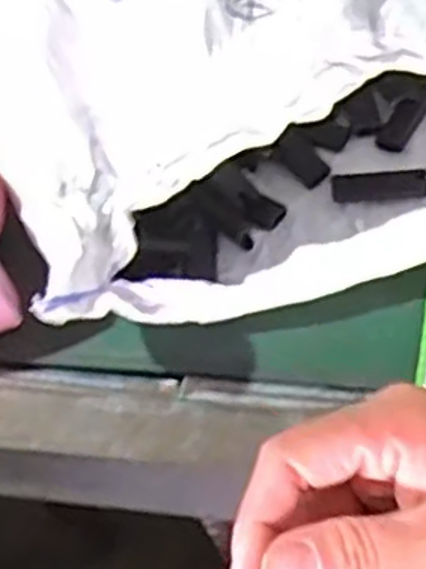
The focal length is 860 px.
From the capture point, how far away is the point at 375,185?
0.687 m

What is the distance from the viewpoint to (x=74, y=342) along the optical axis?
2.161 ft

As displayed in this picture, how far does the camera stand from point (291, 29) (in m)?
0.578

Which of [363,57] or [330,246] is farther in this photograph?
[330,246]

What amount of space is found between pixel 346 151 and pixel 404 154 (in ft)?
0.158

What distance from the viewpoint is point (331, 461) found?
0.263 metres

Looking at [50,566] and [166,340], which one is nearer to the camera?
[166,340]

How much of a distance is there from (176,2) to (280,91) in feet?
0.292

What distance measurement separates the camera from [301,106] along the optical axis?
1.933 ft

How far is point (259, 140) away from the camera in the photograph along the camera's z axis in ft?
1.970

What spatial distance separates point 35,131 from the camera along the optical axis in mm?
614

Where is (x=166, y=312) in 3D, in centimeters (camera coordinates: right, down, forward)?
(-3.2, 2.0, 61.6)

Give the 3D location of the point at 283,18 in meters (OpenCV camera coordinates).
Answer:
(0.048, -0.180, 0.579)

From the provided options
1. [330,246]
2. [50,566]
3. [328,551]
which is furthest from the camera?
[50,566]

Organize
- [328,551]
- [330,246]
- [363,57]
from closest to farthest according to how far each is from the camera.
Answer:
1. [328,551]
2. [363,57]
3. [330,246]

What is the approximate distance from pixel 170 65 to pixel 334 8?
0.116 m

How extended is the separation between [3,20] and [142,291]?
8.24 inches

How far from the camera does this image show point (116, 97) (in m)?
0.600

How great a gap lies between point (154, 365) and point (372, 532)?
1.255 feet

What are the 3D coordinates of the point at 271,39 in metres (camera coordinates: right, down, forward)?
(0.040, -0.165, 0.579)

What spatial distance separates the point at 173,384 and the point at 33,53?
0.251m

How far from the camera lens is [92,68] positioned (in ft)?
1.959

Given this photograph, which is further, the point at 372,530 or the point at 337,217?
the point at 337,217
